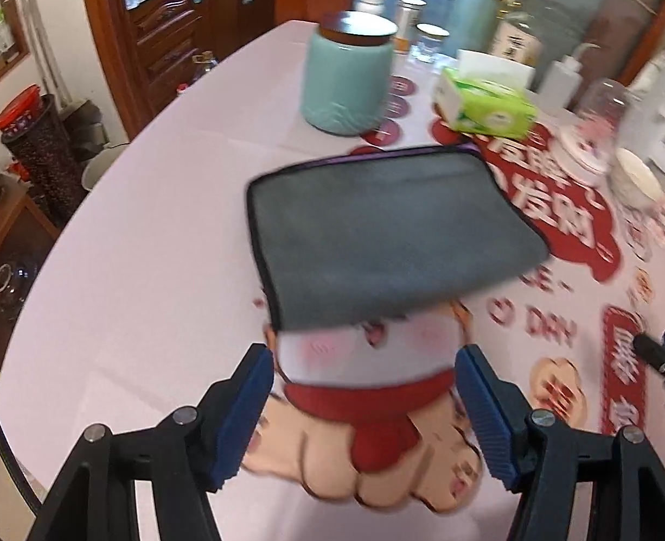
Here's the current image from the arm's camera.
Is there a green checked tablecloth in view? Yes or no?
no
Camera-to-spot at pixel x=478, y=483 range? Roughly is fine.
9 in
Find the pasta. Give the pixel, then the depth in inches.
No pasta in view, so I can't say.
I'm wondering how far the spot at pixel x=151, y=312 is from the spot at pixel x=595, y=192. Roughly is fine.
25 in
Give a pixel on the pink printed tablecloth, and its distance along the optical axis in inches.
x=156, y=234, 12 in
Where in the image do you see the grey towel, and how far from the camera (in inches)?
x=378, y=234, 12 in
